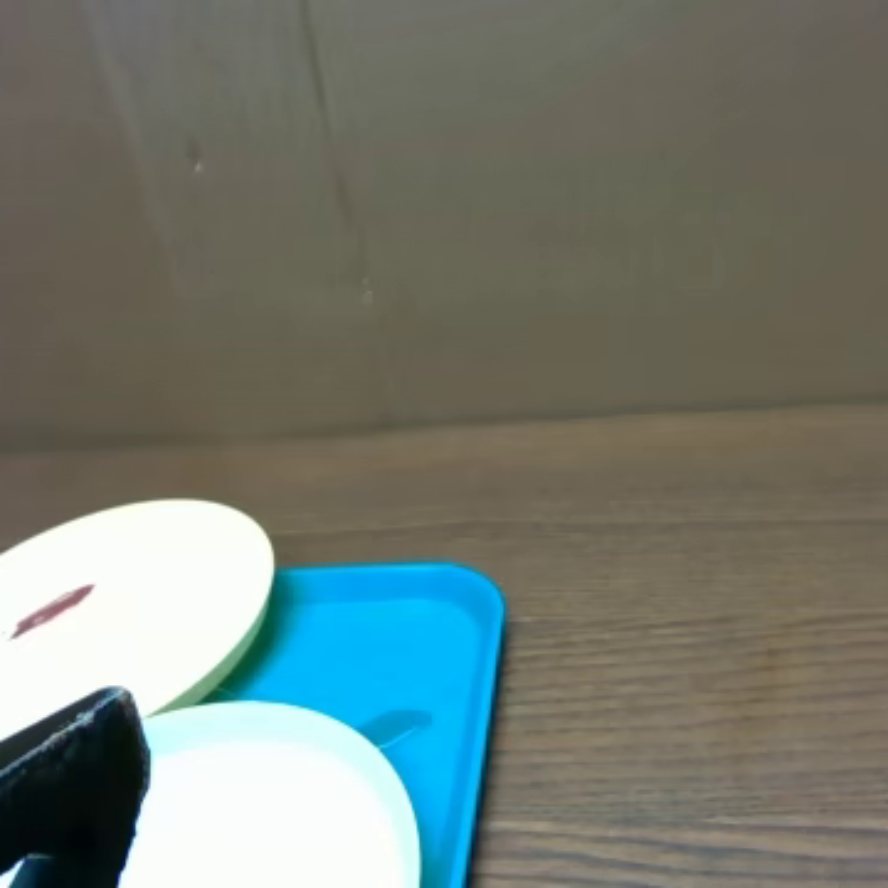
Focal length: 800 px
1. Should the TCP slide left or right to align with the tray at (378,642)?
left
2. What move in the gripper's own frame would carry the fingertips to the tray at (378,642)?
2.9 inches to the left, then 7.2 inches down, then 9.7 inches forward
